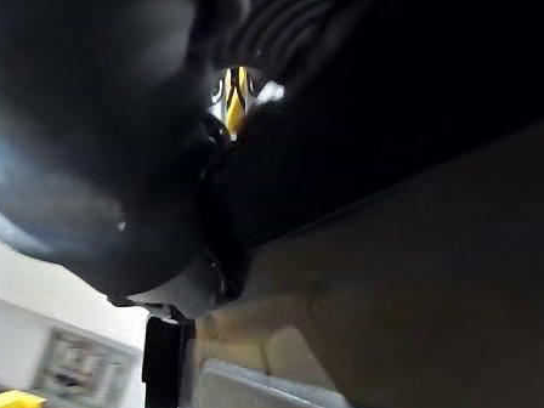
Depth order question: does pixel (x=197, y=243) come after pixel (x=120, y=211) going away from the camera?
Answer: yes
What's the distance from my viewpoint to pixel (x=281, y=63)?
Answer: 70 mm
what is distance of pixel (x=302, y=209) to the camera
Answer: 66 mm
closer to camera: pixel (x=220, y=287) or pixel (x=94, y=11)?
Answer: pixel (x=94, y=11)
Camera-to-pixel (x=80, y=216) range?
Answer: 59 mm
